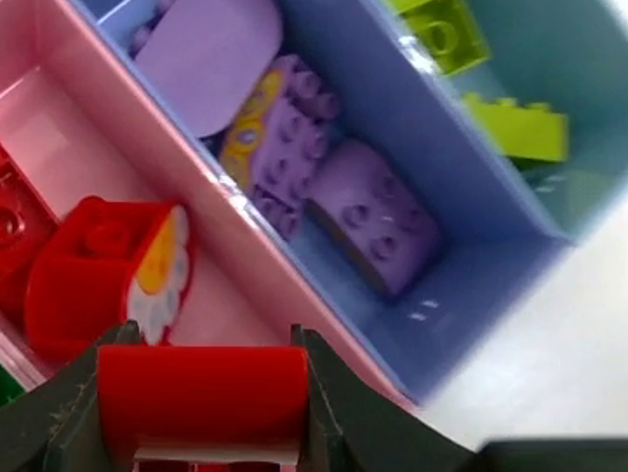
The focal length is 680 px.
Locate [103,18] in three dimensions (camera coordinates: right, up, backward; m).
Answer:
(-0.079, 0.081, -0.250)

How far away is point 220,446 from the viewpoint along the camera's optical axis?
0.106m

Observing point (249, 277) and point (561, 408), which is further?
point (561, 408)

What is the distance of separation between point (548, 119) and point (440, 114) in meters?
0.074

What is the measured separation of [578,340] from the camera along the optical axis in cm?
31.6

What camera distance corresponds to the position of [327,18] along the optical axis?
0.762 feet

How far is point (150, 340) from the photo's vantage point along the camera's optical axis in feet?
0.659

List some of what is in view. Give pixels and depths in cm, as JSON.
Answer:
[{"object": "red lego", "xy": [200, 392], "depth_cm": 10.4}]

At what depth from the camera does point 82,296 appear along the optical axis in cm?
19.0

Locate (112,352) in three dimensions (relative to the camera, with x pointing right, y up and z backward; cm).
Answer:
(-3.3, -1.9, -10.9)

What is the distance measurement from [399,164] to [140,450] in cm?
17.9

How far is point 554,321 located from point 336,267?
10.8 cm

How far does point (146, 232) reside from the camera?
20.3 cm

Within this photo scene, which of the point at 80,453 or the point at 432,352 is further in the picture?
the point at 432,352

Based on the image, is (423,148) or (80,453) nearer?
(80,453)

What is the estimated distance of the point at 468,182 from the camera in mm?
241

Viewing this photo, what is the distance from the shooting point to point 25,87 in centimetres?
23.8

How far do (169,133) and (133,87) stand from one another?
0.052 feet
